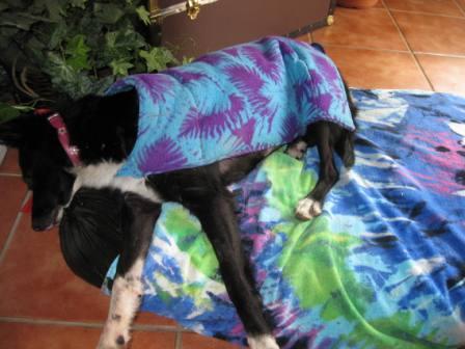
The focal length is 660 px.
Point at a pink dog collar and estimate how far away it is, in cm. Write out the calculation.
Position in the image: (64, 138)
Opposite edges: (53, 114), (78, 165)
Size in pixels = √((78 − 53)² + (165 − 114)²) = 57 px
Real size ≈ 12.0 cm
Depth = focal length × real size / size in pixels = 660 × 12.0 / 57 = 138.9 cm
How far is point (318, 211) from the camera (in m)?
1.535
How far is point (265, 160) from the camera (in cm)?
166.0
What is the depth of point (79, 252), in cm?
152.2
